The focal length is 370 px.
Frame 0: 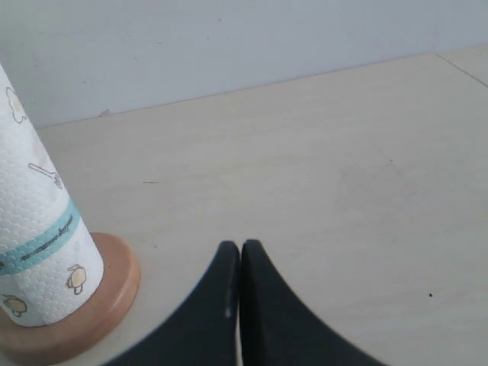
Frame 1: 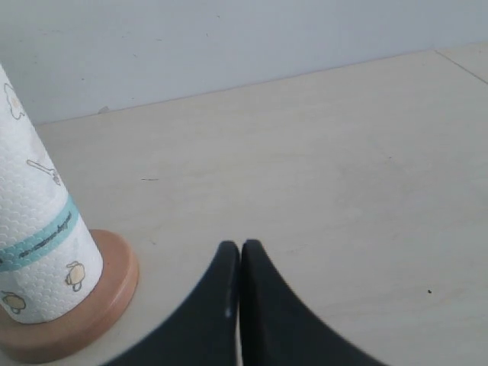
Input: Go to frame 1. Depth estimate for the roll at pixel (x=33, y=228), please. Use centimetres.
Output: About 26.1 centimeters.
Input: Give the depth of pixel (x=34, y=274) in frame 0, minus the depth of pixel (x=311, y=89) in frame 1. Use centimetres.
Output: -33.9 centimeters.
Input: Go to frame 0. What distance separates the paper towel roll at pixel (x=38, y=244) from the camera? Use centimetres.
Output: About 26.6 centimeters.
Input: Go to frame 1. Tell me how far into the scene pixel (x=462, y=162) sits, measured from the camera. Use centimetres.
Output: About 39.8 centimeters.
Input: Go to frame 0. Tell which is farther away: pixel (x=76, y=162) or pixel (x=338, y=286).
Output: Pixel (x=76, y=162).
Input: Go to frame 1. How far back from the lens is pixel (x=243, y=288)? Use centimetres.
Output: About 9.5 centimeters.
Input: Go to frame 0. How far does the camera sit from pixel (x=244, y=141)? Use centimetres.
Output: About 51.9 centimeters.
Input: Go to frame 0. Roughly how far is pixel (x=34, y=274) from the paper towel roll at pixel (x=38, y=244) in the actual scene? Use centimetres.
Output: About 2.5 centimeters.
